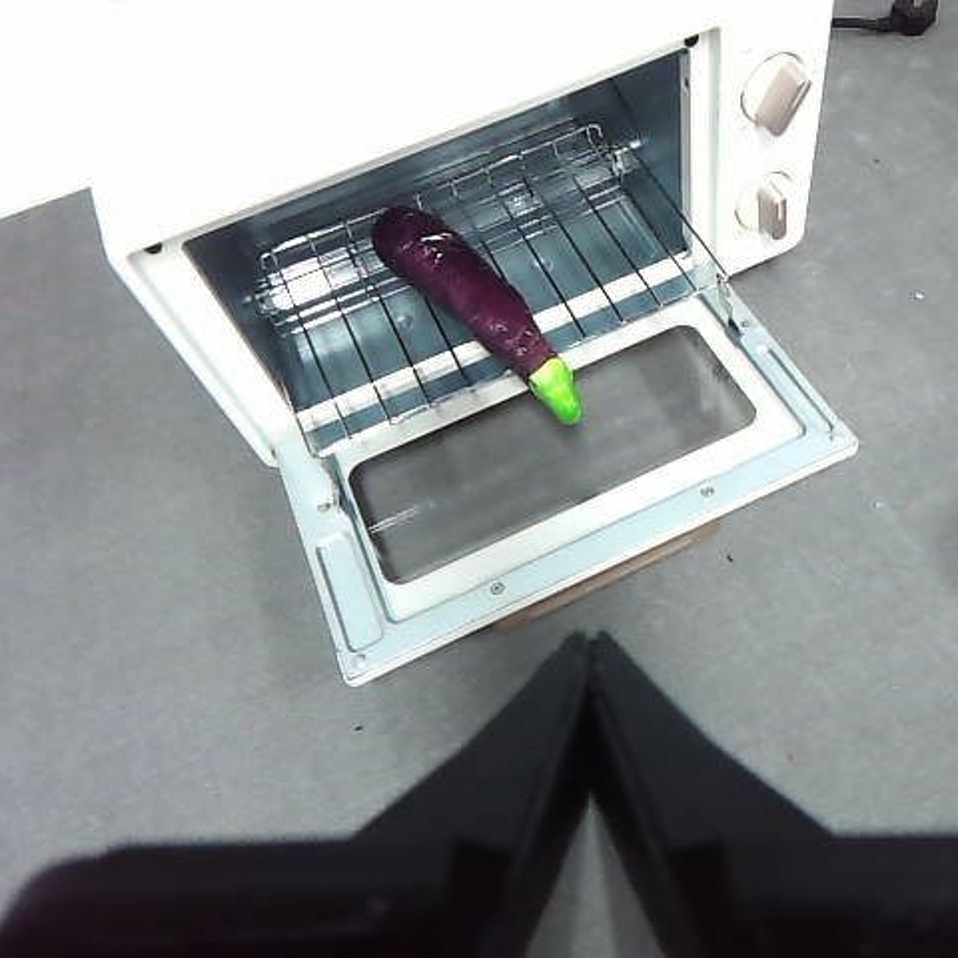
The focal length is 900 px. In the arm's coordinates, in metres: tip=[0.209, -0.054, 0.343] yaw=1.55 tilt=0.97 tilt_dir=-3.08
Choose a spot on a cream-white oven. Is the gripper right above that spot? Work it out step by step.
Cream-white oven: at (414, 98)
Going straight down, the gripper lands: below the picture
Error right in the picture: about -0.096 m
Error up in the picture: about 0.337 m
Picture right, in the arm's axes = (cos(yaw), sin(yaw)) = (cos(1.55), sin(1.55)) = (0.021, 1.000)
Picture up, in the arm's axes = (-sin(yaw), cos(yaw)) = (-1.000, 0.021)
Move = error right * picture right + error up * picture up = -0.096 * (0.021, 1.000) + 0.337 * (-1.000, 0.021) = (-0.339, -0.089) m
New position = tip + move = (0.209, -0.054) + (-0.339, -0.089) = (-0.130, -0.143) m
Length of the move = sqrt((-0.339)^2 + (-0.089)^2) = 0.350 m
Lined up (within 0.02 m)? 0.350 >= 0.02, so no
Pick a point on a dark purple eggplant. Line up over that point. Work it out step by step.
Dark purple eggplant: at (468, 298)
Going straight down, the gripper lands: below the picture
Error right in the picture: about -0.089 m
Error up in the picture: about 0.301 m
Picture right, in the arm's axes = (cos(yaw), sin(yaw)) = (cos(1.55), sin(1.55)) = (0.021, 1.000)
Picture up, in the arm's axes = (-sin(yaw), cos(yaw)) = (-1.000, 0.021)
Move = error right * picture right + error up * picture up = -0.089 * (0.021, 1.000) + 0.301 * (-1.000, 0.021) = (-0.303, -0.083) m
New position = tip + move = (0.209, -0.054) + (-0.303, -0.083) = (-0.094, -0.137) m
Length of the move = sqrt((-0.303)^2 + (-0.083)^2) = 0.314 m
Lined up before moving (within 0.02 m)? 0.314 >= 0.02, so no
